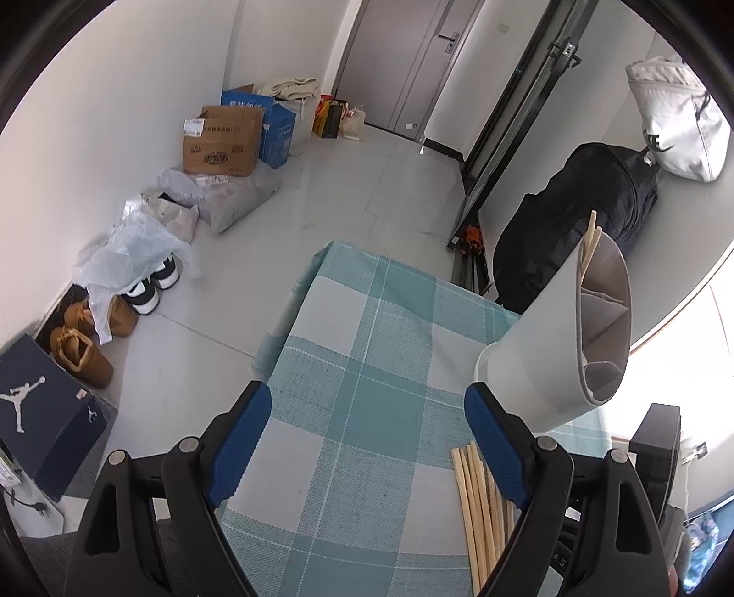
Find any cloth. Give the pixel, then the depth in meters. (367, 368), 0.234m
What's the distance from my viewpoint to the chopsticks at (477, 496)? 0.185m
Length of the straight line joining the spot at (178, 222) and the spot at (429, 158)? 1.819m
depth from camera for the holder 0.158m
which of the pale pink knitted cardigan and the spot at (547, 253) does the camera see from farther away pale pink knitted cardigan not visible
